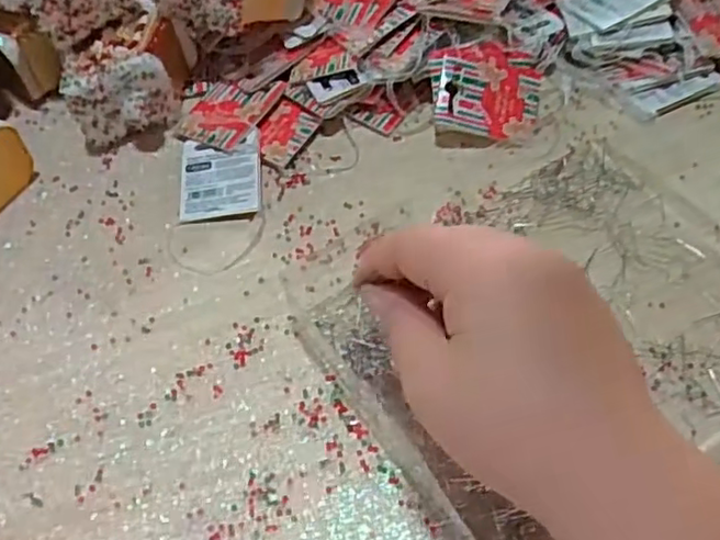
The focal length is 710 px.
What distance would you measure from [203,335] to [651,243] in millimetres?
231

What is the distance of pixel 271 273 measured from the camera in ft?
1.206

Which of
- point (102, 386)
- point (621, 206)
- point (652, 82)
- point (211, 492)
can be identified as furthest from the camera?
point (652, 82)

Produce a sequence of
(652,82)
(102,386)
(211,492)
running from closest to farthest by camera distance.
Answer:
(211,492) → (102,386) → (652,82)

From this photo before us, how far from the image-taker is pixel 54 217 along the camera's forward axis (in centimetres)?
39.4

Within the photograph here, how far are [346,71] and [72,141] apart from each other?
17.2 centimetres

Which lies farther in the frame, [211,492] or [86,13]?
[86,13]

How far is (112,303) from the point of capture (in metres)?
0.361

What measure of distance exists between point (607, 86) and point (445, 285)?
0.261m

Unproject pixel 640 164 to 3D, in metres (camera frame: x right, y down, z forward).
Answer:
(0.157, -0.059, 0.397)

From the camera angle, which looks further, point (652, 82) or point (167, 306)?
point (652, 82)

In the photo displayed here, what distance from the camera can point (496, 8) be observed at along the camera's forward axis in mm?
404

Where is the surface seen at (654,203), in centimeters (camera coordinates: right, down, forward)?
(15.8, -3.6, 38.0)

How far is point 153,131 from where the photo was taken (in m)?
0.425

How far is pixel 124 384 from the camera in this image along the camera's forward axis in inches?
13.20

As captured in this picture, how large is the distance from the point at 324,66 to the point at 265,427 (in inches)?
8.57

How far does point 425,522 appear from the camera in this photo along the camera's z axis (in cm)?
29.4

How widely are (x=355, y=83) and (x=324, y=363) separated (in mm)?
173

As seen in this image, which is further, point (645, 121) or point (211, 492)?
point (645, 121)

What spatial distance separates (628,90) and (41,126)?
1.172 feet

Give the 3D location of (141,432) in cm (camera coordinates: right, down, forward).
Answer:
(-9.9, 7.4, 32.2)

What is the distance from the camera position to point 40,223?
392mm

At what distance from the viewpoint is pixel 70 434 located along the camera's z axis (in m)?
0.323
